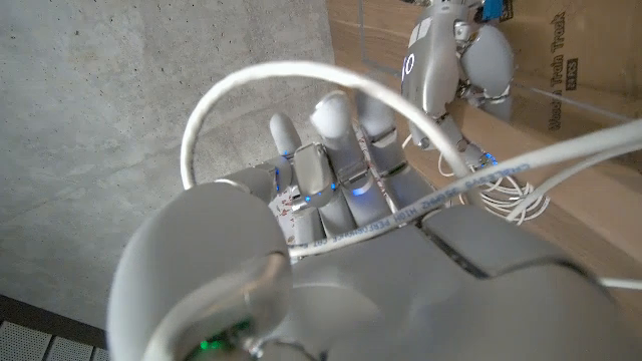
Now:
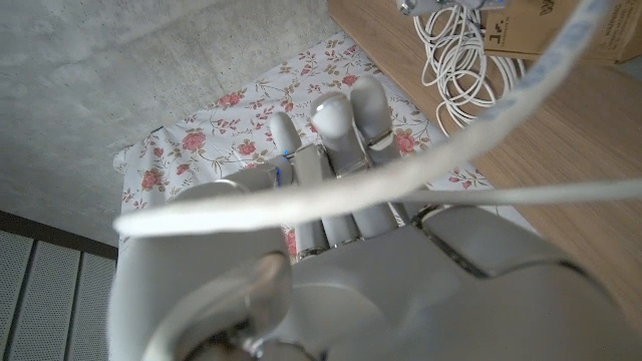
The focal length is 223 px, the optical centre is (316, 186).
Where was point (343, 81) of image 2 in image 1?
hidden
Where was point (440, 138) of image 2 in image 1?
hidden
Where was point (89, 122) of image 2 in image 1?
[130, 215]
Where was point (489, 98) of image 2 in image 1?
[512, 186]
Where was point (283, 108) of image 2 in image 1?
hidden
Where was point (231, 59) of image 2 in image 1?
[258, 152]
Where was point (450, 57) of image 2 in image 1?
hidden
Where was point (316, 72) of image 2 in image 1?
hidden
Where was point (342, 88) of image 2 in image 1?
hidden
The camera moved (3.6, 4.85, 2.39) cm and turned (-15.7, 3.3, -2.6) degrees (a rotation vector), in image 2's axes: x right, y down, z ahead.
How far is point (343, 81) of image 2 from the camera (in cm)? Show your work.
In image 1: hidden, so can't triangulate
Depth by eye ~ 75.1 cm
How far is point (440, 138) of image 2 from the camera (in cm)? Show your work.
In image 1: hidden, so can't triangulate
Depth by eye ~ 55.8 cm
